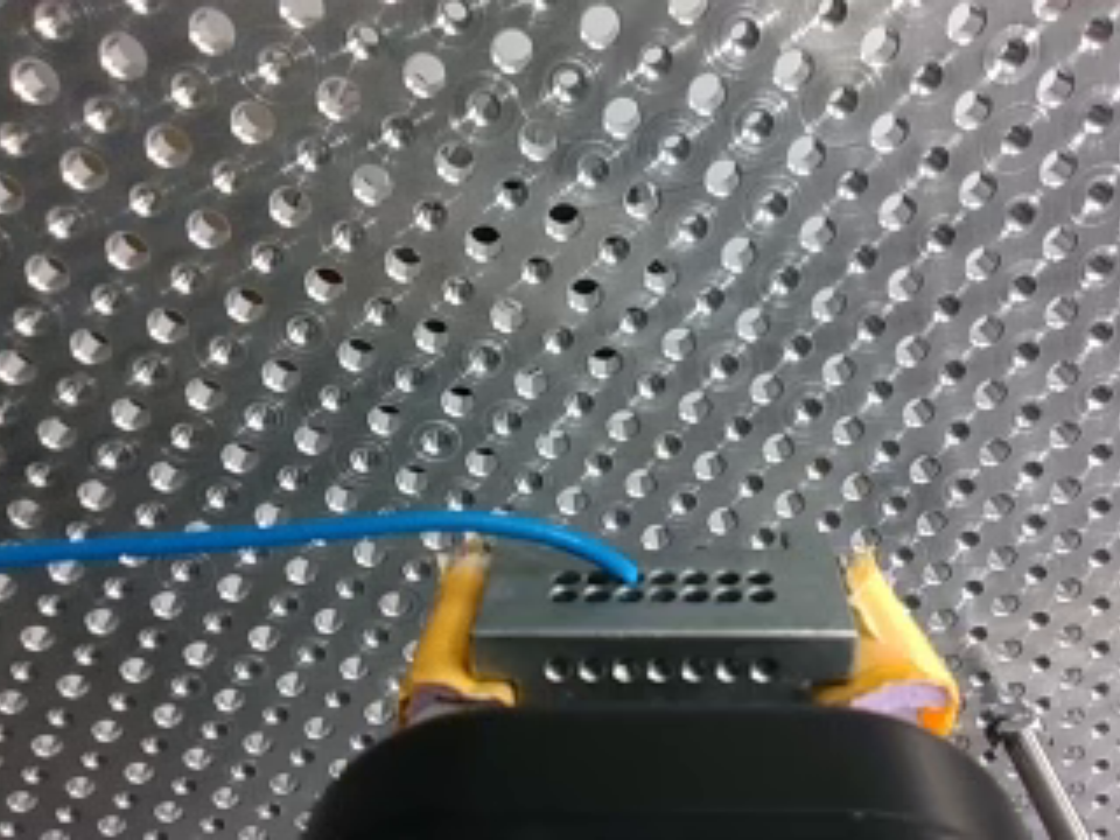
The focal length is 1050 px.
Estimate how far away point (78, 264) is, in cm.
24.9
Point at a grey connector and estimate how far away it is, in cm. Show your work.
Location: (666, 638)
Opposite edges: (477, 629), (851, 624)
Span in pixels = √((851 - 477)² + (629 - 624)²) = 374 px
Actual span ≈ 4.0 cm
Distance from the camera = focal length × actual span / span in pixels = 1050 × 4.0 / 374 = 11.2 cm
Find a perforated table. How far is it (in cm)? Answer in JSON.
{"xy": [946, 264], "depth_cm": 27.0}
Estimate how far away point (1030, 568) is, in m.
0.333
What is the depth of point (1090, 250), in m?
0.272
